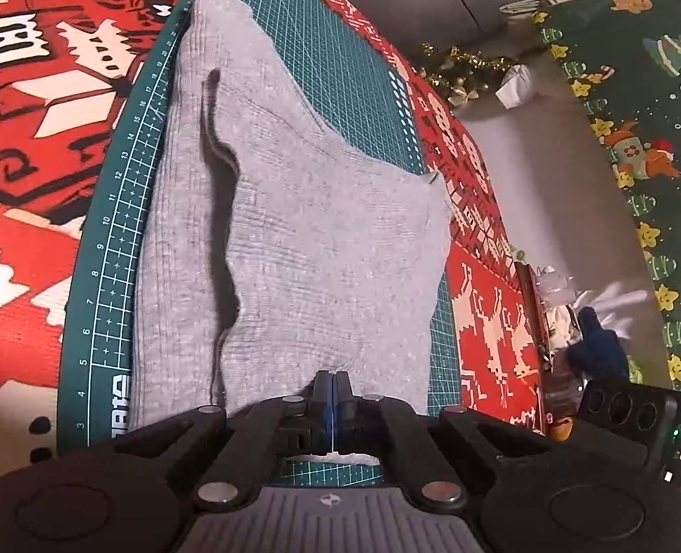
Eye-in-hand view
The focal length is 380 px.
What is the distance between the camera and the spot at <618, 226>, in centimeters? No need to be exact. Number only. 93
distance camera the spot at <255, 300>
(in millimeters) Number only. 132
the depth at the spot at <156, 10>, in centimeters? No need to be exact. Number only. 16
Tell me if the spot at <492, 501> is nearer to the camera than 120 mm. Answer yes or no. Yes.
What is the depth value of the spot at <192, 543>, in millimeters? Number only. 44
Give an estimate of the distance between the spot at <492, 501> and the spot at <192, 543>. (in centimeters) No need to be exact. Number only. 5
